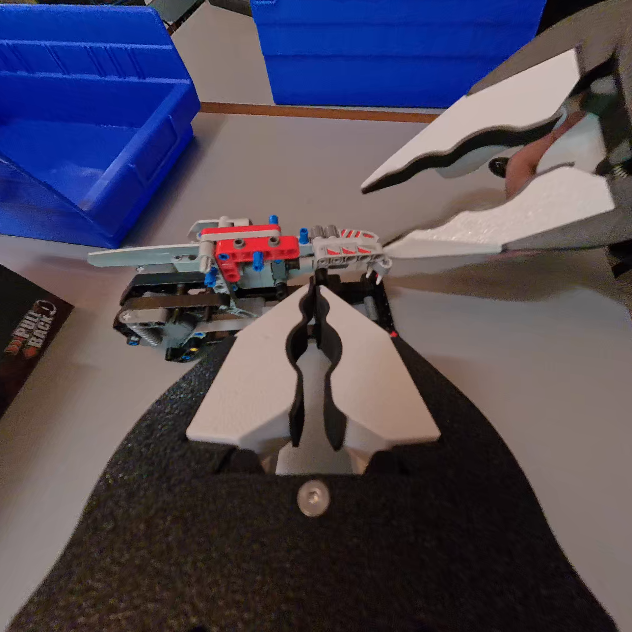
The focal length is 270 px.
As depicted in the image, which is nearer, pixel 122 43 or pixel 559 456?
pixel 559 456

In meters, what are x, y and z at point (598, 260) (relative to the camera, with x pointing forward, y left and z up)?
(0.222, -0.236, 0.046)

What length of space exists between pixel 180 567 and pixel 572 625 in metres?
0.058

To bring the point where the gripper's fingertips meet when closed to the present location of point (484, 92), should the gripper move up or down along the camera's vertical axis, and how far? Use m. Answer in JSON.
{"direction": "up", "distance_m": 0.094}

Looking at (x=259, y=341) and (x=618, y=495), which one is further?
(x=618, y=495)

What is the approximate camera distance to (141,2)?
42.4 centimetres

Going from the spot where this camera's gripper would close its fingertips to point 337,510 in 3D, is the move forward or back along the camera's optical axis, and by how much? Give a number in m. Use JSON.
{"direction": "back", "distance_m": 0.104}

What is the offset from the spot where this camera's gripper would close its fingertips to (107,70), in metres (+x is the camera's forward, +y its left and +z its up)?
(0.136, 0.226, 0.252)

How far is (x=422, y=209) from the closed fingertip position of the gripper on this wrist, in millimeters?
172

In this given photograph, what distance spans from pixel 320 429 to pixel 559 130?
22.0 cm

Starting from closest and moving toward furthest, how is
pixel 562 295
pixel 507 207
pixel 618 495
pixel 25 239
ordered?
pixel 507 207
pixel 618 495
pixel 562 295
pixel 25 239

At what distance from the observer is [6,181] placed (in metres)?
0.179

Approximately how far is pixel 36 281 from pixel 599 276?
47.9cm

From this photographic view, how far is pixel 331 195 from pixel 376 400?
0.809 ft

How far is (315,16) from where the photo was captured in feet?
0.878

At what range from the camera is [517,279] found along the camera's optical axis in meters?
0.217

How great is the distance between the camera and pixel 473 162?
16.5 cm

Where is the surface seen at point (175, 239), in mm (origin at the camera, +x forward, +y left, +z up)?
(252, 133, 73)

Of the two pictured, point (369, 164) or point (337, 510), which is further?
point (369, 164)

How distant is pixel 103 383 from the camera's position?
7.53 inches

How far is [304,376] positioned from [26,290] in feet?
0.670

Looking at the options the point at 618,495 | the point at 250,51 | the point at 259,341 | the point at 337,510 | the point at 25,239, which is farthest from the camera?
the point at 250,51

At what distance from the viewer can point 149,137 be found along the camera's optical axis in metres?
0.242

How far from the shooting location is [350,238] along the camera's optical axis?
152 mm

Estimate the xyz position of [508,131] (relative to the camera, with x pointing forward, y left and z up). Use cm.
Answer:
(12.7, -9.2, 8.8)

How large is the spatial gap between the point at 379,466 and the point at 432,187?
28.7 centimetres

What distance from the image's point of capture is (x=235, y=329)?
17.2 cm
